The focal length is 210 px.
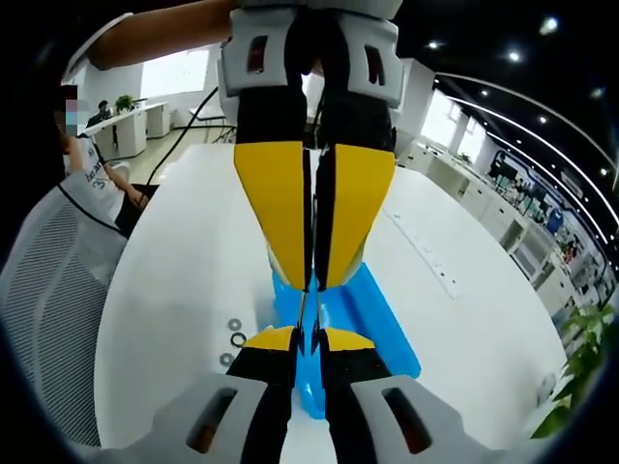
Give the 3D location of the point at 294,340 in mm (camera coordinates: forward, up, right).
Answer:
(90, -50, -8)

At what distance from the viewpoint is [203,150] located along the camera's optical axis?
0.611 m

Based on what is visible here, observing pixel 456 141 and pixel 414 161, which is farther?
pixel 456 141

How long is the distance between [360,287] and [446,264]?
0.278m

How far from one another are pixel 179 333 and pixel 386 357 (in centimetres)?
24.2

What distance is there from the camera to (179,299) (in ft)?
0.698

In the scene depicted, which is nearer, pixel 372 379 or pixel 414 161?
pixel 372 379

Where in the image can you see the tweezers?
[304, 310]

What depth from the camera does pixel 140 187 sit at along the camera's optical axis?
697 mm

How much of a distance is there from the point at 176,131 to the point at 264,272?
473.8 cm

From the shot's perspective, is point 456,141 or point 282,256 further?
point 456,141

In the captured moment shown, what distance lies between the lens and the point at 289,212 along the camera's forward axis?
0.061 m

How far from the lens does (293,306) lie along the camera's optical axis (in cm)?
24.4

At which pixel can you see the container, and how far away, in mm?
(372, 324), 230 mm

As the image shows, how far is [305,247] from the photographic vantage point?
0.065 meters

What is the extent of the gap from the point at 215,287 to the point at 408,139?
241.0 centimetres

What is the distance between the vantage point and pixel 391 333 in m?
0.200

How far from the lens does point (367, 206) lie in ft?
0.207

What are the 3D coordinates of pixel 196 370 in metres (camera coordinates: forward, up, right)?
(0.155, -0.141, -0.120)
